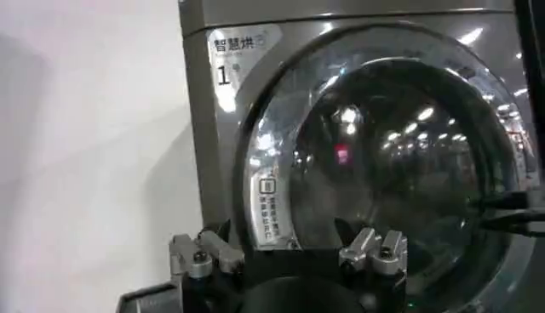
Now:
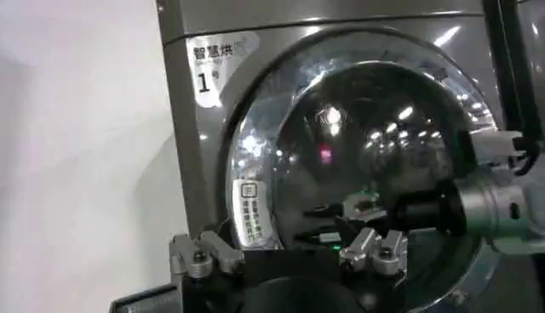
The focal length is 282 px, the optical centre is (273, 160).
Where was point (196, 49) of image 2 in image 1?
[217, 42]
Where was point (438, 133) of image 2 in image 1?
[459, 136]
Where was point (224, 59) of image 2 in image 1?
[245, 53]
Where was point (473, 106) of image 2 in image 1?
[500, 108]
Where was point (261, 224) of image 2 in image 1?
[279, 221]
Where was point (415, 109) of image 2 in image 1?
[436, 109]
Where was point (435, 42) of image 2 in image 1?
[462, 40]
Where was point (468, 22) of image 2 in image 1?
[497, 19]
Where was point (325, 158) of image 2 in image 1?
[342, 158]
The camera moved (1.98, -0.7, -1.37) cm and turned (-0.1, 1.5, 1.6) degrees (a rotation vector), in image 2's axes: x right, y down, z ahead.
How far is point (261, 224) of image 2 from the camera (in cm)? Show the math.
In image 1: (279, 221)
Lens distortion: small
Corrected for the turn = (279, 221) rotated by (0.1, -1.5, -1.6) degrees = (273, 220)
Parallax in x = 273 − 261 = 12 px
Pixels from centre = 273 − 273 = 0 px
Depth = (focal length × move right − pixels from centre × move ahead) / parallax = (282 × 1.98 − 0 × (-1.37)) / 12 = (558.36 − 0) / 12 = 558.36 / 12 = 46.5 cm
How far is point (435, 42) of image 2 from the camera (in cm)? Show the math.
In image 1: (462, 40)
Lens distortion: small
Corrected for the turn = (462, 40) rotated by (0.1, -1.5, -1.6) degrees = (448, 36)
Parallax in x = 448 − 435 = 13 px
Pixels from centre = 448 − 273 = 175 px
Depth = (focal length × move right − pixels from centre × move ahead) / parallax = (282 × 1.98 − 175 × (-1.37)) / 13 = (558.36 − (-239.75)) / 13 = 798.11 / 13 = 61.4 cm
